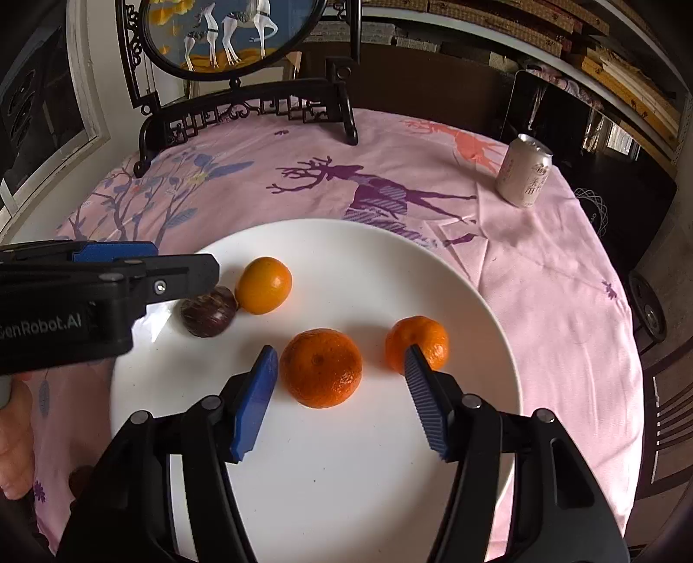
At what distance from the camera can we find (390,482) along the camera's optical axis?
0.119 metres

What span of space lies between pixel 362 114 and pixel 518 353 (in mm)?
495

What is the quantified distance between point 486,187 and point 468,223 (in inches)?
4.10

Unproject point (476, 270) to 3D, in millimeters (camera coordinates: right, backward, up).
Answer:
(118, -215, 11)

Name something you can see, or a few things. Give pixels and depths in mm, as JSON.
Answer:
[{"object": "white plate", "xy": [454, 277], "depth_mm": 170}]

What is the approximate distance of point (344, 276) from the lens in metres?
0.197

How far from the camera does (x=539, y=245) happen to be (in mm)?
235

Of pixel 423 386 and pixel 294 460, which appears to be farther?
pixel 294 460

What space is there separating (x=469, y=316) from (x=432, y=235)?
0.327 ft

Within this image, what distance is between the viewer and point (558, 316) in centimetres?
18.7

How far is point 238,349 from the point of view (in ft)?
0.544

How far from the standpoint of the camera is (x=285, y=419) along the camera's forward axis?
141 millimetres

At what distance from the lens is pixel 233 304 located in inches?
6.65

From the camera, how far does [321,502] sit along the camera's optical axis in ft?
0.368

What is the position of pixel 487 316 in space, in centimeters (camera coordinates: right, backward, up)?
(9.3, -15.3, -2.1)

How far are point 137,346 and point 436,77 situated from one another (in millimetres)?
1090

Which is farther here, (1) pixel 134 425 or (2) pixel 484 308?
(2) pixel 484 308

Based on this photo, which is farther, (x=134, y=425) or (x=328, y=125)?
(x=328, y=125)
